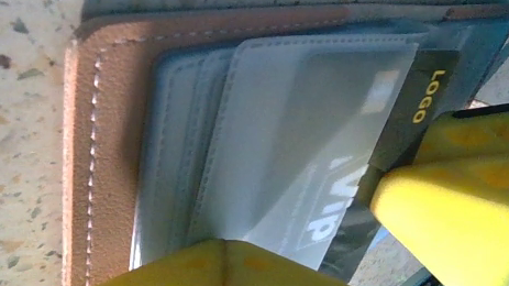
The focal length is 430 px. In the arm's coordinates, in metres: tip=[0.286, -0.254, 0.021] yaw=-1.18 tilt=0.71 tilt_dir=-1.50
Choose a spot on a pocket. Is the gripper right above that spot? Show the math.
Pocket: pixel (421, 101)
Going straight down, the gripper lands at: (191, 227)
Gap right in the image ≈ 0.064 m
Gap up in the image ≈ 0.015 m
Image right, in the arm's axes = (cos(yaw), sin(yaw)) = (cos(-1.18), sin(-1.18)) = (0.381, -0.925)
Image up, in the arm's axes = (-sin(yaw), cos(yaw)) = (0.925, 0.381)
Move = gap right · image right + gap up · image up = 0.064 · (0.381, -0.925) + 0.015 · (0.925, 0.381) = (0.038, -0.053) m
Target = tip + move = (0.286, -0.254) + (0.038, -0.053) = (0.324, -0.307) m
Distance to move = √(0.038² + (-0.053)²) = 0.065 m
Lined up (within 0.02 m)? 0.065 ≥ 0.02, so no
